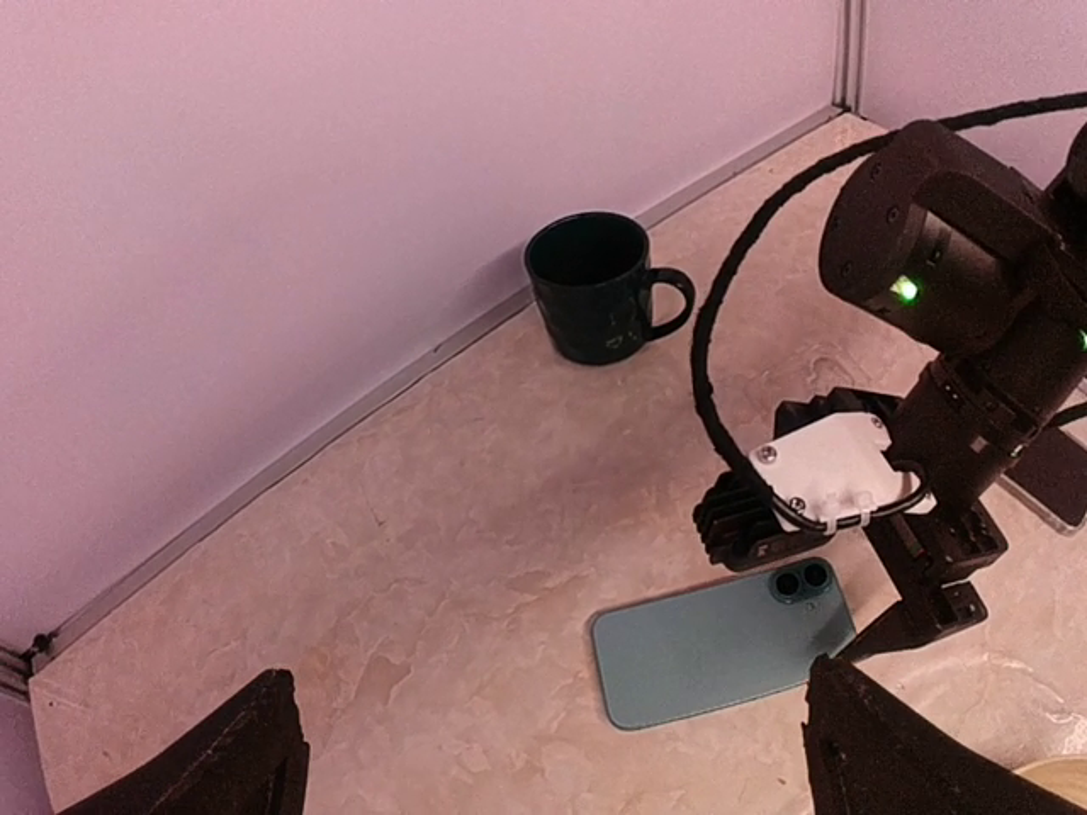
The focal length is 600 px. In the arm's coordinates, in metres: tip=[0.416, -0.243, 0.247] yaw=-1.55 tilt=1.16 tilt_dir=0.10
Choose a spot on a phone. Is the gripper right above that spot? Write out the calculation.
Phone: at (697, 652)
Where the gripper would land: (636, 786)
Offset right in the image ≈ 0.040 m
Offset up in the image ≈ 0.073 m
Image right, in the arm's axes = (cos(yaw), sin(yaw)) = (cos(-1.55), sin(-1.55)) = (0.021, -1.000)
Image up, in the arm's axes = (-sin(yaw), cos(yaw)) = (1.000, 0.021)
Move = offset right · image right + offset up · image up = 0.040 · (0.021, -1.000) + 0.073 · (1.000, 0.021) = (0.074, -0.038) m
New position = tip + move = (0.416, -0.243) + (0.074, -0.038) = (0.490, -0.281) m
Length of the move = √(0.074² + (-0.038)²) = 0.083 m
Lined up (within 0.02 m)? 0.083 ≥ 0.02, so no
